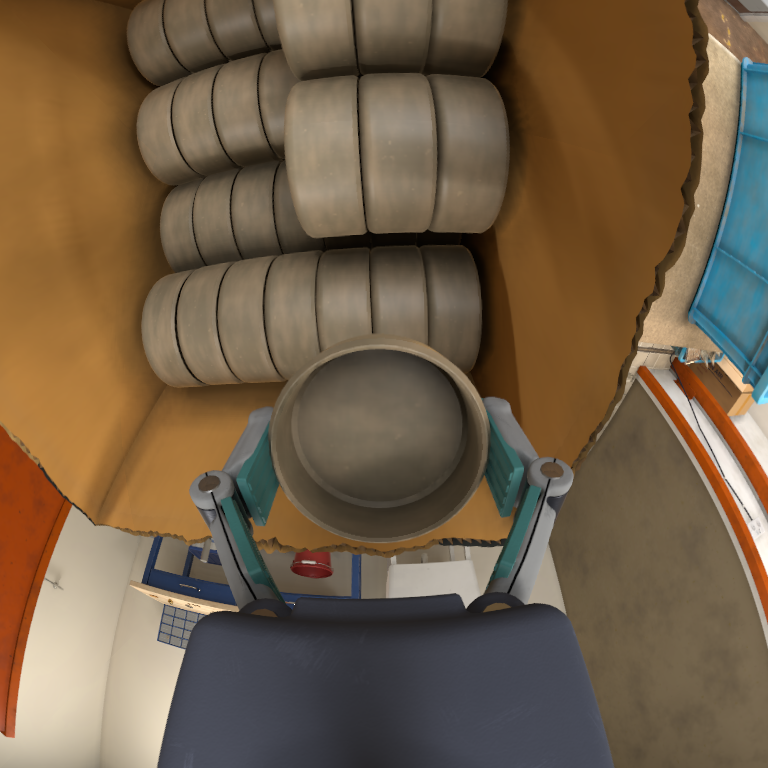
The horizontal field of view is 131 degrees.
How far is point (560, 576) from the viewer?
7.047 feet

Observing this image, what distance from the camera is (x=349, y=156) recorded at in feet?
0.50

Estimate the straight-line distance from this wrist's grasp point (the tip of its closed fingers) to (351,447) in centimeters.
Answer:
1.6

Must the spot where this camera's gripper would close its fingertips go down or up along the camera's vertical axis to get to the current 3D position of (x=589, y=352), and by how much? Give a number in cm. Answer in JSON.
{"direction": "up", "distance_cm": 3.5}

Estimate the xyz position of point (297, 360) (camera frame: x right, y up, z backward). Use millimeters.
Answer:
(-70, 19, -266)

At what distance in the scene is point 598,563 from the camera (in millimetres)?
1721

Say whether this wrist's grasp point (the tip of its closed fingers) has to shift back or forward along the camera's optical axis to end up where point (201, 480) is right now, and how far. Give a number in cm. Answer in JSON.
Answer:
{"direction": "back", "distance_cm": 4.2}

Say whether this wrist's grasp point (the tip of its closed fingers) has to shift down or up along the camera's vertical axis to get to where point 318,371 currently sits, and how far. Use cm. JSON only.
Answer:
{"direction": "up", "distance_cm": 2.6}

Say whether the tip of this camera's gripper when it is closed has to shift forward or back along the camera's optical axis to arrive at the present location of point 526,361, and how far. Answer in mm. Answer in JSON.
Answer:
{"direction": "forward", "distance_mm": 64}

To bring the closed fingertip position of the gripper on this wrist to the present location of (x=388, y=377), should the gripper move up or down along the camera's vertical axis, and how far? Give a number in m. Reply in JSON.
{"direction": "up", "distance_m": 0.024}

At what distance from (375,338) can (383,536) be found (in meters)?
0.08

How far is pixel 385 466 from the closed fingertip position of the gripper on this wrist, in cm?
1.9

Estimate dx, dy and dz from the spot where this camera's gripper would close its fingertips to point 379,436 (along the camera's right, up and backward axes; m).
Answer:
(0.000, -0.001, -0.007)

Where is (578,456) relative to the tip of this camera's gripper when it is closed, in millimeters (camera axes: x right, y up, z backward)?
(101, -16, -14)

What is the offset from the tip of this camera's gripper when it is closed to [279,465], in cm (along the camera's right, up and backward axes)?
(-3.7, -0.9, 1.6)

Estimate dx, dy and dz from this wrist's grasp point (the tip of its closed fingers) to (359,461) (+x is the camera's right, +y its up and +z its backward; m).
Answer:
(-0.009, -0.013, -0.010)

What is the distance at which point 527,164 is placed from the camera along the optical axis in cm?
15.4

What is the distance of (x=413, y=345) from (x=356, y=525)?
78 millimetres

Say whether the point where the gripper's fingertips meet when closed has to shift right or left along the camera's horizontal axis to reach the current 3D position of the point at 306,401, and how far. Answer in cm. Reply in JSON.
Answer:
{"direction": "left", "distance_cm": 3.1}

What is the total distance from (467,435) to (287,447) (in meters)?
0.07
